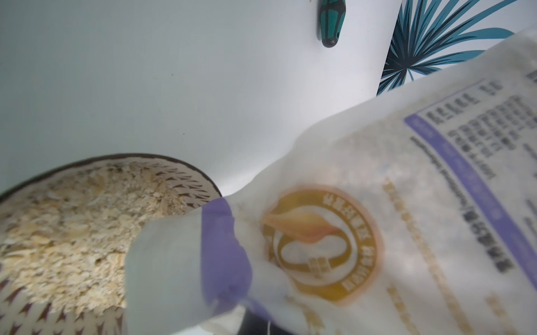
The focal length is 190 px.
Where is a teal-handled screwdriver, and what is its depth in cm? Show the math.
Pixel: (334, 18)
Opposite edges: (320, 23), (342, 23)
Size in the image = 342 - 320 = 22 px
Actual size ≈ 2.6 cm
Depth = focal length × actual size / size in the image = 190 × 2.6 / 22 = 22.5 cm
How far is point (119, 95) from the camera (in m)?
0.12
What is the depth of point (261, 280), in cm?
6.8
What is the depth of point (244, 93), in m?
0.19
